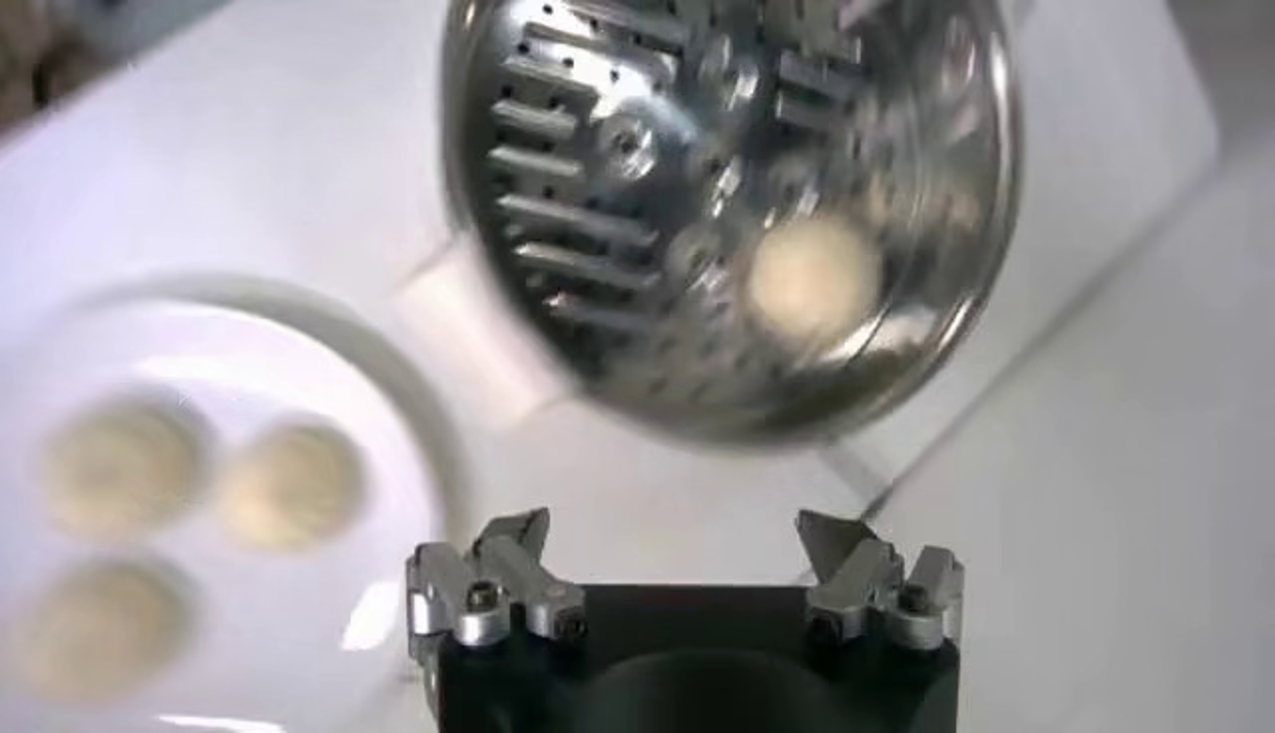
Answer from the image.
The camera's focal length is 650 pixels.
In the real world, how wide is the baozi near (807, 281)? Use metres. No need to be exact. about 0.07 m
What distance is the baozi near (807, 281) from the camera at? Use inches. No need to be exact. about 14 in
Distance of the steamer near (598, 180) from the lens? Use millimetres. about 348 mm
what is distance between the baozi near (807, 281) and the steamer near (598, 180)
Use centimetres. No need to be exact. about 12 cm
